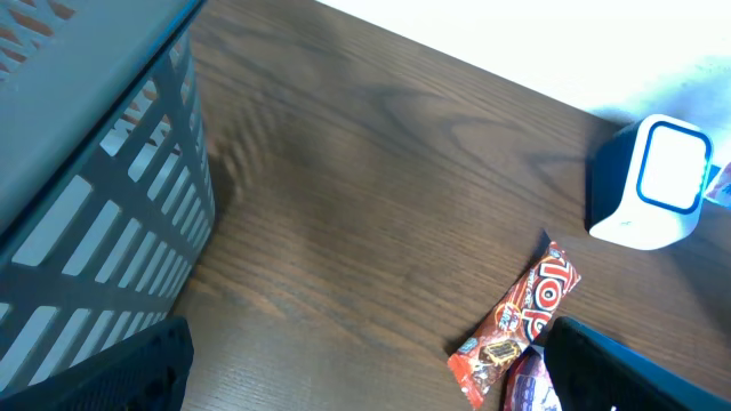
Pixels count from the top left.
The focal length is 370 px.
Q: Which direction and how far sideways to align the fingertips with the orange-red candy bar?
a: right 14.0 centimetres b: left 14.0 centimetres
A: a
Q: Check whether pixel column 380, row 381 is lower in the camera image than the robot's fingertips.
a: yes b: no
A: a
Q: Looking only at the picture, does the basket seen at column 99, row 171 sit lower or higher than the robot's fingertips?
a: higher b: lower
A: a
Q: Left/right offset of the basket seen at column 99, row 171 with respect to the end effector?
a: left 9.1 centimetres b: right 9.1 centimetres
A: a
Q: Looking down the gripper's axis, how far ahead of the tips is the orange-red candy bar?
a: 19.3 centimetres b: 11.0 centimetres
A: a
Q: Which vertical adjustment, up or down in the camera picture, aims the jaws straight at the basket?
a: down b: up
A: b
